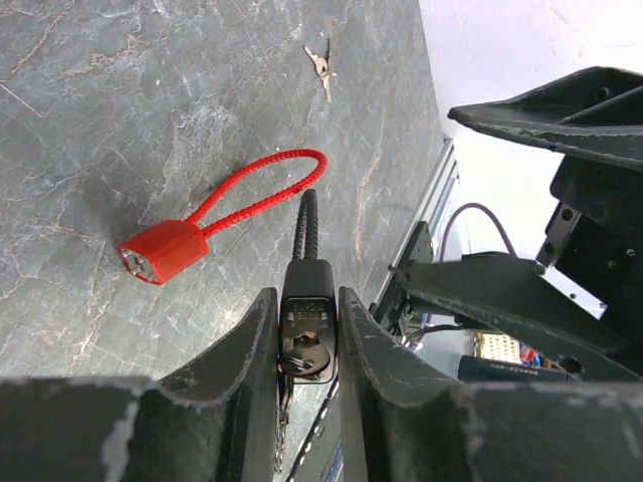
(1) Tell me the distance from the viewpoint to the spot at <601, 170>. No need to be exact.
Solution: 8in
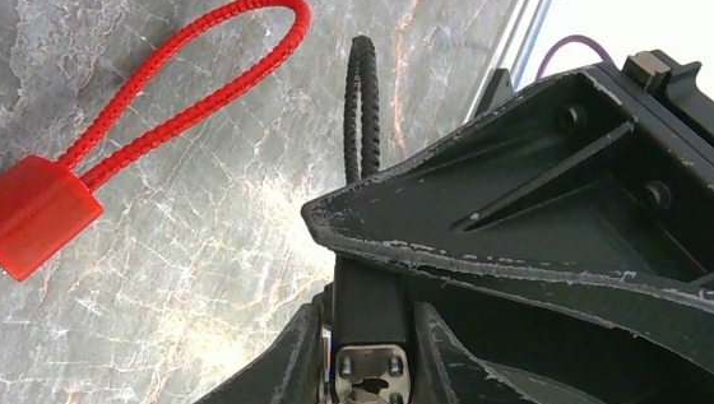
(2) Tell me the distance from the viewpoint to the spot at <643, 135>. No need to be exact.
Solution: 5in
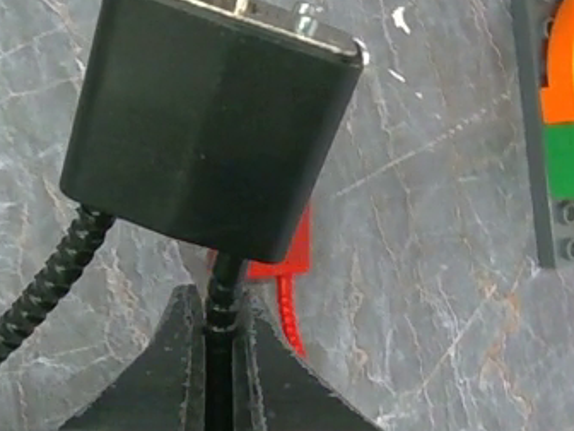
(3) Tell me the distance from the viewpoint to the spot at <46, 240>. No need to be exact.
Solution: 9in
